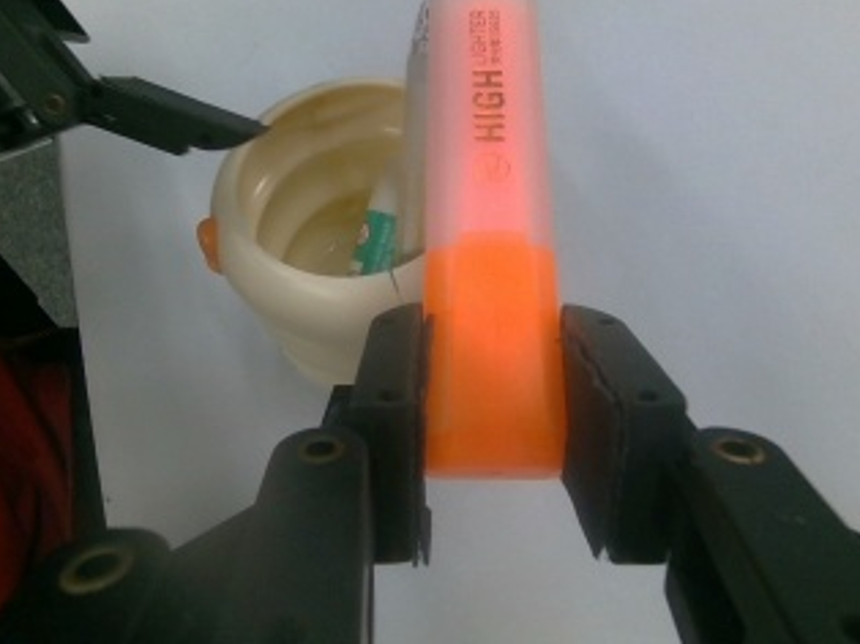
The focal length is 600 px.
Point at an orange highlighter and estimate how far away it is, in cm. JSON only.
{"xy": [492, 405], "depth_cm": 8.4}
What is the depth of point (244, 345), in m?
0.276
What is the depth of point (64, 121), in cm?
15.1
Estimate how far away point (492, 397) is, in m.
0.085
